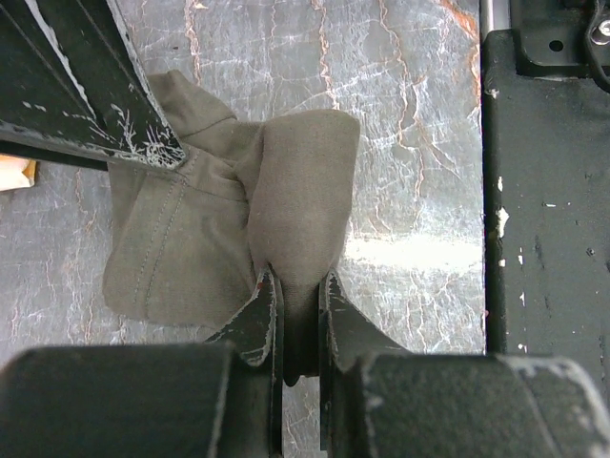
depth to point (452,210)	17.0 centimetres
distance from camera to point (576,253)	15.9 centimetres
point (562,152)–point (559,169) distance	0.9 centimetres
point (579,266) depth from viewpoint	15.8 centimetres
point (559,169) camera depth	16.7 centimetres
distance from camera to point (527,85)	17.7 centimetres
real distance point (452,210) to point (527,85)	7.3 centimetres
